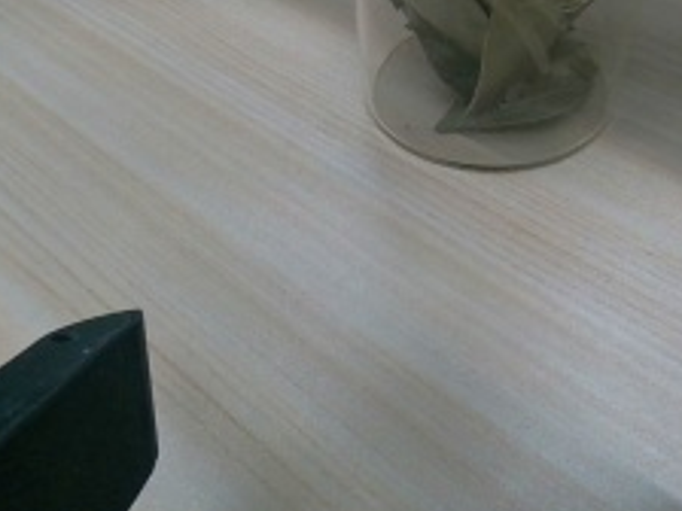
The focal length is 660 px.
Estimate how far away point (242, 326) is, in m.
0.134
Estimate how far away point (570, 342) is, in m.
0.130
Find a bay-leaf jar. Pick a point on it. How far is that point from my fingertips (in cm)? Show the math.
Where the fingertips would meet: at (462, 326), depth ≈ 11.2 cm
Bay-leaf jar: at (497, 4), depth ≈ 13.2 cm
Ahead = object depth - fingertip depth = 13.2 - 11.2 = 2.0 cm
Right of the fingertips ≈ 0.9 cm
Down from the fingertips ≈ -6.3 cm
Distance = √(ahead² + right² + down²) = √(2.0² + 0.9² + (-6.3)²) = 6.7 cm
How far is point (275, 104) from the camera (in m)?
0.174
